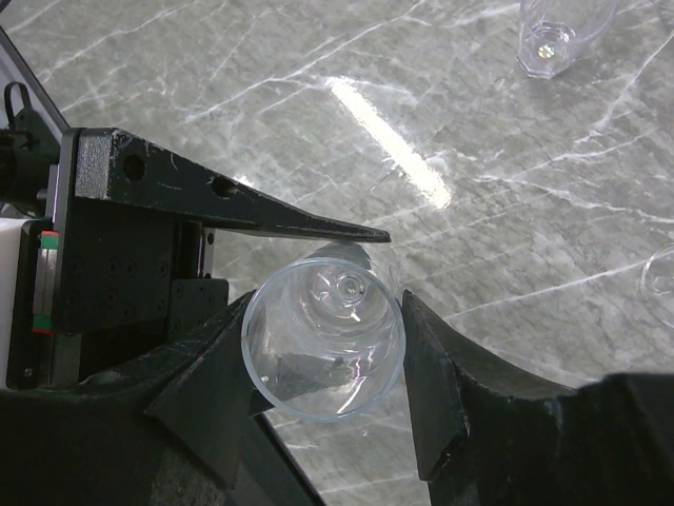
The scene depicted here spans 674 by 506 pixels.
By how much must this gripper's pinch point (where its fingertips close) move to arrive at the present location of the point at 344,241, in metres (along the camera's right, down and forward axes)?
(0.005, -0.022, 0.037)

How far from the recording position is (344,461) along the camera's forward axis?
0.39 m

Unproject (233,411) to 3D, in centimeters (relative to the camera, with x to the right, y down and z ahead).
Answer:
(-3.0, 4.2, 10.9)

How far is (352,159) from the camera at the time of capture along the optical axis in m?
0.41

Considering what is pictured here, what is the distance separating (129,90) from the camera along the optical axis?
0.47m

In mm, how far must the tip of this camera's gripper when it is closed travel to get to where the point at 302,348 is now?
27

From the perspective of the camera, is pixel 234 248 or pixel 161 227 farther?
pixel 234 248

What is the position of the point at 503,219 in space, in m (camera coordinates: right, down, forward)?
(0.142, -0.028, 0.369)

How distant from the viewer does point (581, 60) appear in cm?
36.1

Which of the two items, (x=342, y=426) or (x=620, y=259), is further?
(x=342, y=426)

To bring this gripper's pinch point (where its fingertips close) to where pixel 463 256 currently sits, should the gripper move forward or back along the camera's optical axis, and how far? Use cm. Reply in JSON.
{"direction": "forward", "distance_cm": 22.6}

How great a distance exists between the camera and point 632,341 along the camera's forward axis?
33.9 cm

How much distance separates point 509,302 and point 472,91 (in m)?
0.20

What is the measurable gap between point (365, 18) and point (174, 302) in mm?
363

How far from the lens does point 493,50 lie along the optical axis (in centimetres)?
38.0

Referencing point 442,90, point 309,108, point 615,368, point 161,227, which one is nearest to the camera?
point 161,227

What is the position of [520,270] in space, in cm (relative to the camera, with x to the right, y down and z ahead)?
(15.5, 1.7, 36.3)

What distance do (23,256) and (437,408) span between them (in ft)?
0.39

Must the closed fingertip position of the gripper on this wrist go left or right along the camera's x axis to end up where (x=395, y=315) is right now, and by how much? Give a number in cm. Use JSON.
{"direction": "right", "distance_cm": 2.4}

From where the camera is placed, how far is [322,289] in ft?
0.57

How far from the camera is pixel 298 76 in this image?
42.5 cm

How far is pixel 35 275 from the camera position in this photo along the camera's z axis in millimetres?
119

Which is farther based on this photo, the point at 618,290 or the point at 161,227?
the point at 618,290

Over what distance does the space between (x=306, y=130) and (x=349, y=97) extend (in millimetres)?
53

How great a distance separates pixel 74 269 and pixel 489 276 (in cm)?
32.5

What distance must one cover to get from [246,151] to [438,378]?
39.2 cm

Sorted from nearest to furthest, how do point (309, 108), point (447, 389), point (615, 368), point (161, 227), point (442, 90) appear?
point (447, 389) < point (161, 227) < point (615, 368) < point (442, 90) < point (309, 108)
